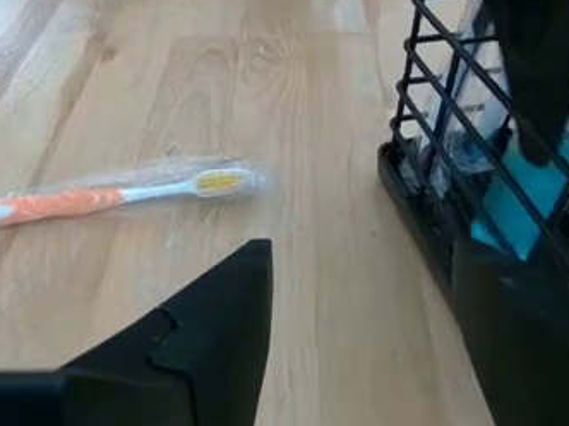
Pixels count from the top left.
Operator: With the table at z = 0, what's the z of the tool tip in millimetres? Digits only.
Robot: 117
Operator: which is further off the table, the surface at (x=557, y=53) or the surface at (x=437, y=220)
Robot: surface at (x=557, y=53)
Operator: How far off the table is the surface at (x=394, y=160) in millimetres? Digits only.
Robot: 15
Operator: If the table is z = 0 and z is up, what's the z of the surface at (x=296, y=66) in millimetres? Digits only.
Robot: 0
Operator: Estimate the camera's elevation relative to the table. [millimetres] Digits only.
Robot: 205
